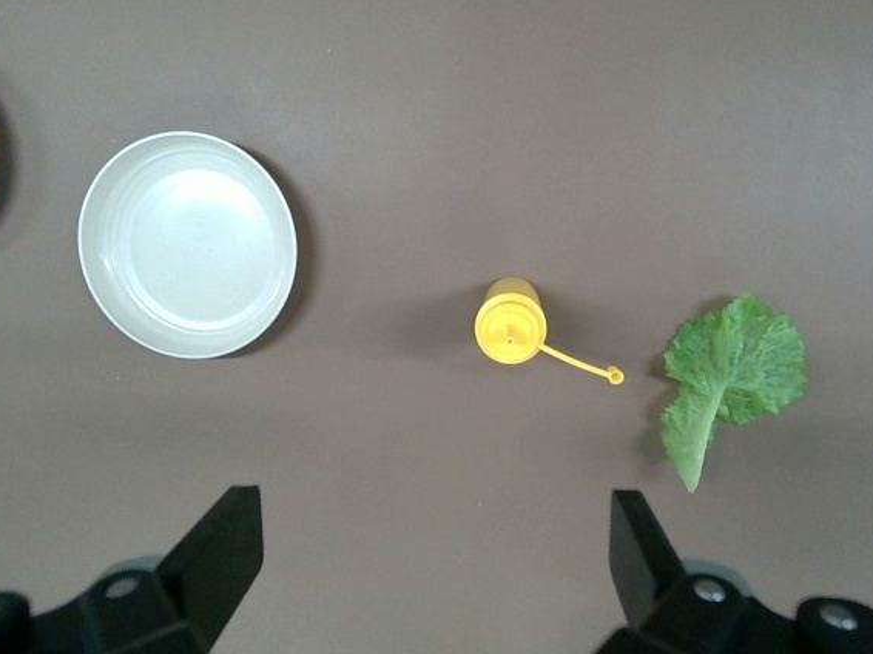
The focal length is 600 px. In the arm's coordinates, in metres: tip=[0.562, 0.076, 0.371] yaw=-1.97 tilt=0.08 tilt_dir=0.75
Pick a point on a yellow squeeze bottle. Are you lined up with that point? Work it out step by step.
Yellow squeeze bottle: at (512, 329)
Going straight down, the gripper lands at: (484, 348)
Offset right in the picture ≈ 0.018 m
Offset up in the picture ≈ 0.013 m
Picture right, in the arm's axes = (cos(yaw), sin(yaw)) = (cos(-1.97), sin(-1.97)) = (-0.389, -0.921)
Picture up, in the arm's axes = (-sin(yaw), cos(yaw)) = (0.921, -0.389)
Move = offset right × picture right + offset up × picture up = 0.018 × (-0.389, -0.921) + 0.013 × (0.921, -0.389) = (0.005, -0.022) m
New position = tip + move = (0.562, 0.076) + (0.005, -0.022) = (0.567, 0.054) m
Length of the move = √(0.005² + (-0.022)²) = 0.023 m
Lined up (within 0.02 m)? 0.023 ≥ 0.02, so no
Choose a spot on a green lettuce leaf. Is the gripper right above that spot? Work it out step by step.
Green lettuce leaf: at (734, 360)
Going straight down, the gripper lands at: (484, 348)
Offset right in the picture ≈ 0.206 m
Offset up in the picture ≈ -0.035 m
Picture right, in the arm's axes = (cos(yaw), sin(yaw)) = (cos(-1.97), sin(-1.97)) = (-0.389, -0.921)
Picture up, in the arm's axes = (-sin(yaw), cos(yaw)) = (0.921, -0.389)
Move = offset right × picture right + offset up × picture up = 0.206 × (-0.389, -0.921) + (-0.035) × (0.921, -0.389) = (-0.112, -0.176) m
New position = tip + move = (0.562, 0.076) + (-0.112, -0.176) = (0.450, -0.100) m
Length of the move = √((-0.112)² + (-0.176)²) = 0.209 m
Lined up (within 0.02 m)? 0.209 ≥ 0.02, so no
